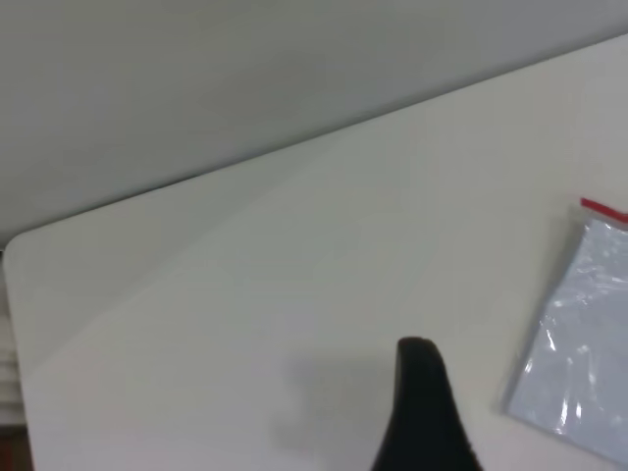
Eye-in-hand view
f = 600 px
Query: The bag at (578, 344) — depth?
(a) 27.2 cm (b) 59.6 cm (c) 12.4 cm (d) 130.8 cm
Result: b
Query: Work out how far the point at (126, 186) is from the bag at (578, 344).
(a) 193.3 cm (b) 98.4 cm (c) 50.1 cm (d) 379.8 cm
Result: c
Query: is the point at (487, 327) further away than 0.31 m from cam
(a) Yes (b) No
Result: a
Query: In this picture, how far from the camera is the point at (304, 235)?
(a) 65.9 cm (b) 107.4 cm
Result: a
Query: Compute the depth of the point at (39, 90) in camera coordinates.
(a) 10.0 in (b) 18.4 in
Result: b
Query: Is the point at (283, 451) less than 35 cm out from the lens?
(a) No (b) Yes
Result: a
